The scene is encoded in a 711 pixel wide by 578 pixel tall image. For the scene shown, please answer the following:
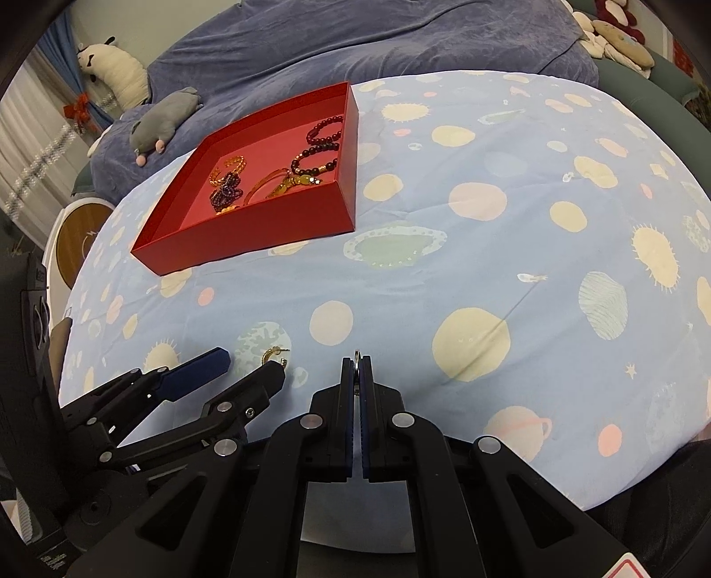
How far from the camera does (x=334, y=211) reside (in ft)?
0.62

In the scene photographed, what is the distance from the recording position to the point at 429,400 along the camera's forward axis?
0.14m

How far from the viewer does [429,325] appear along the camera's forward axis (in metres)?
0.16

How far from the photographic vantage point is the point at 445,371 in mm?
141

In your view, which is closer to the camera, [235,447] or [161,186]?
[235,447]

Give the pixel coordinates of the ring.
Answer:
(356, 355)

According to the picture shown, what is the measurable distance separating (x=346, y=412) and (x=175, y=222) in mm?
335

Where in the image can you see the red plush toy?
(620, 17)

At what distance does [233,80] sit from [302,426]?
4.957 feet

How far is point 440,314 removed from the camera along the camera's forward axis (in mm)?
158

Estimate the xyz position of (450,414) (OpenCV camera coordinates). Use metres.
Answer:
(0.049, 0.060, 0.130)

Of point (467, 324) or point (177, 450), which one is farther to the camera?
point (467, 324)

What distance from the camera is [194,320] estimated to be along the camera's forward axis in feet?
0.70

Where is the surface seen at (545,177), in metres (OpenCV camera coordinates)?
(0.167, -0.108, 0.185)

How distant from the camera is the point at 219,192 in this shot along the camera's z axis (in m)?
0.29

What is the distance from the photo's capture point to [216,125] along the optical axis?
0.76 m

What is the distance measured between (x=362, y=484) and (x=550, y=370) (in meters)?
0.12

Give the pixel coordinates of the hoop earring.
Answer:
(269, 354)

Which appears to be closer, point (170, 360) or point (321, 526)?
point (321, 526)

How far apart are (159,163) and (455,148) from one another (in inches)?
46.17
